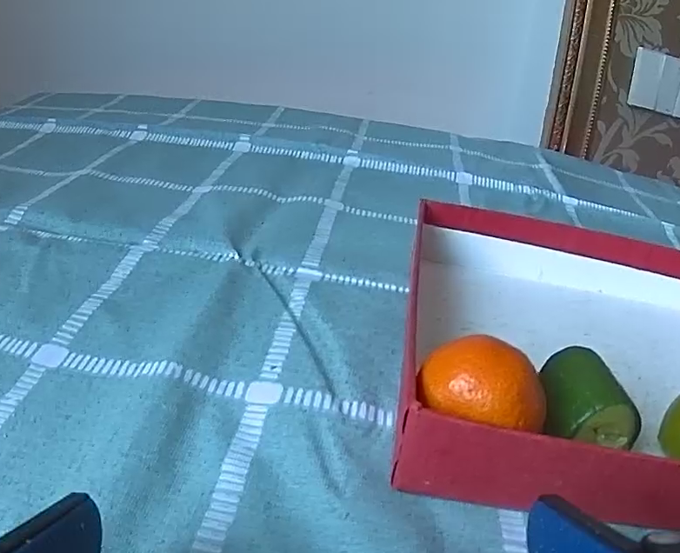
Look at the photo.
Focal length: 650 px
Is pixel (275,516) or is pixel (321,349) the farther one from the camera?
pixel (321,349)
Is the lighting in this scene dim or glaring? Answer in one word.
Dim
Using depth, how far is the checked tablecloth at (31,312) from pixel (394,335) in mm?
about 161 millimeters
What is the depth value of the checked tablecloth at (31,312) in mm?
about 262 millimeters
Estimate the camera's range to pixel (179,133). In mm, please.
about 526 millimeters
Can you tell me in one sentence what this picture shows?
A red box with a white interior sits on a teal cloth with a white grid pattern, holding an orange fruit, a cut piece of a green vegetable and part of another green item, with dark gripper tips at the bottom edge.
